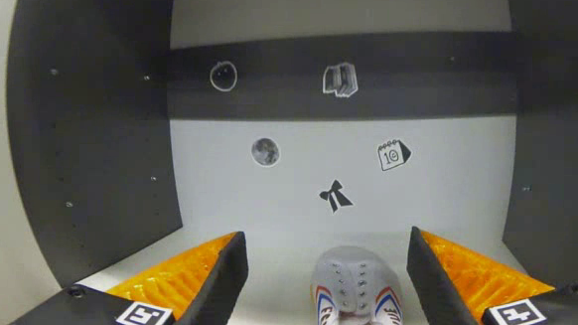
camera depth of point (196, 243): 459 millimeters
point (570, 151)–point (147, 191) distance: 498 millimeters
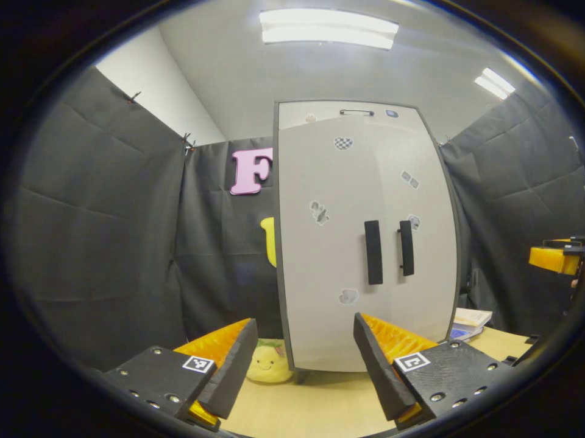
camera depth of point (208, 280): 220 millimeters
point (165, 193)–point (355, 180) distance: 231 millimeters
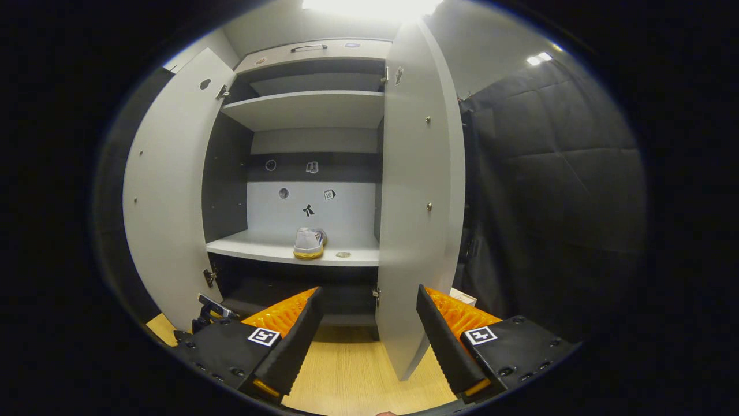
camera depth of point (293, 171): 602 millimeters
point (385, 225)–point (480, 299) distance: 961 millimeters
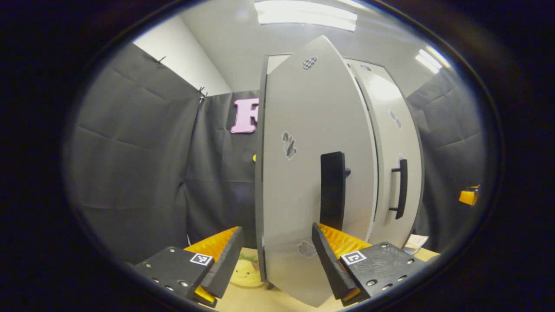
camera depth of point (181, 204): 173 millimeters
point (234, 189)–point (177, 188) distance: 97 millimeters
